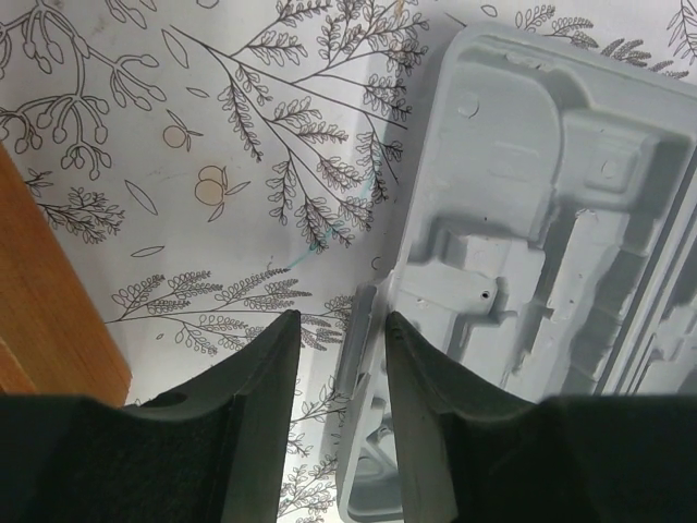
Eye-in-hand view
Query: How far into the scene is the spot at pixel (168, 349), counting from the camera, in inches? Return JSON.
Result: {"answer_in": 6.2}
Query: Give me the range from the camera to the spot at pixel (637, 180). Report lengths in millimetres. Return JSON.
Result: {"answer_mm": 174}
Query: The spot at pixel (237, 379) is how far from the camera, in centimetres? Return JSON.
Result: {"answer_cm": 8.6}
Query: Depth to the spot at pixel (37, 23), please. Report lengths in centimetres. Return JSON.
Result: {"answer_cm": 11.6}
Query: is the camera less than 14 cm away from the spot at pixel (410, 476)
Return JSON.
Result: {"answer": true}
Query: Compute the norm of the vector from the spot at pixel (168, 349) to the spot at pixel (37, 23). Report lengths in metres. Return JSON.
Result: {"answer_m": 0.109}
